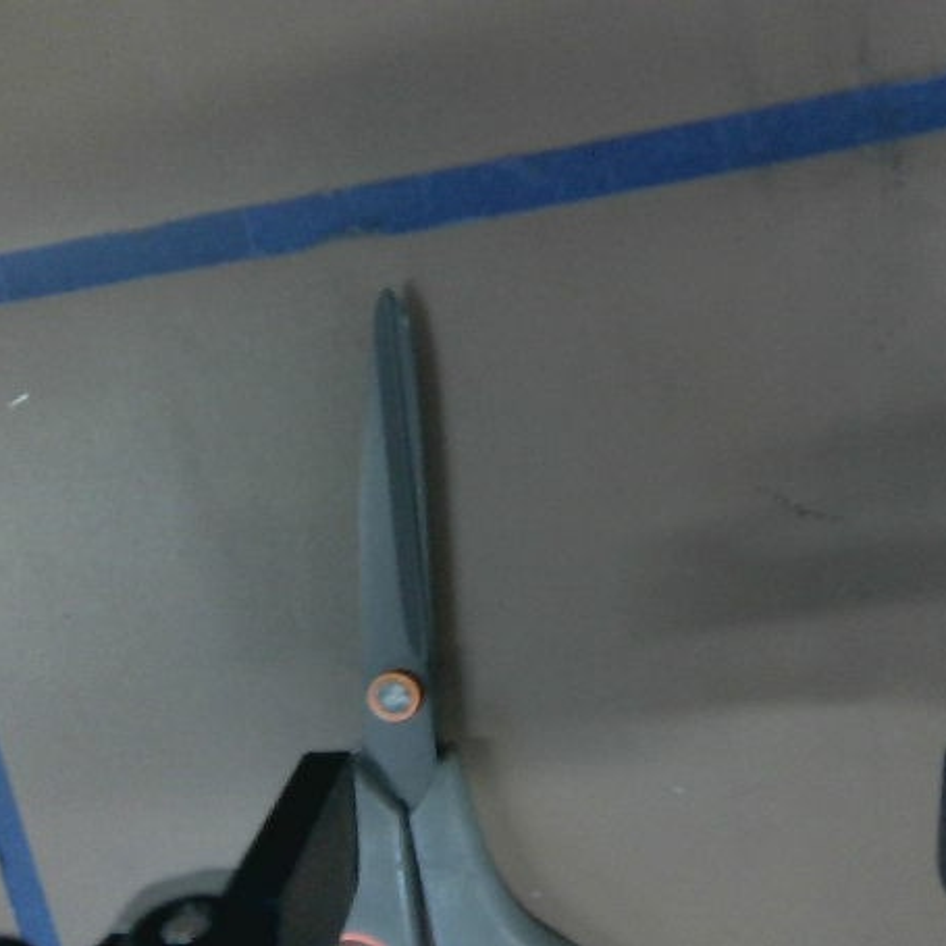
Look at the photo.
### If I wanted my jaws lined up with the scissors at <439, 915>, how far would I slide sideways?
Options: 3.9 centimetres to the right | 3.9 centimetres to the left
3.9 centimetres to the left

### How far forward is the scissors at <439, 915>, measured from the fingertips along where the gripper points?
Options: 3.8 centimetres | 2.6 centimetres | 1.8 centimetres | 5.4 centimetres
3.8 centimetres

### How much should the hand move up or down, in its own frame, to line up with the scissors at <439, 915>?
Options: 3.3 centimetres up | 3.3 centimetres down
3.3 centimetres down

